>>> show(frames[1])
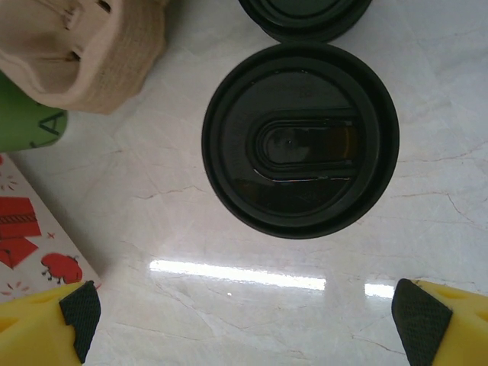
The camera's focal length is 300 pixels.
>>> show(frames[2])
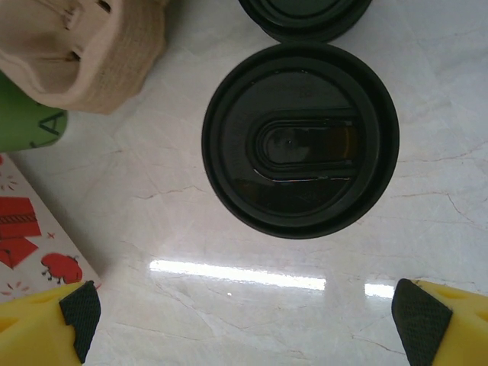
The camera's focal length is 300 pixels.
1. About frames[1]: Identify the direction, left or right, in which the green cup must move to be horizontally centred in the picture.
right
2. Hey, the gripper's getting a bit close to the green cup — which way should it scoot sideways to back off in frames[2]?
right
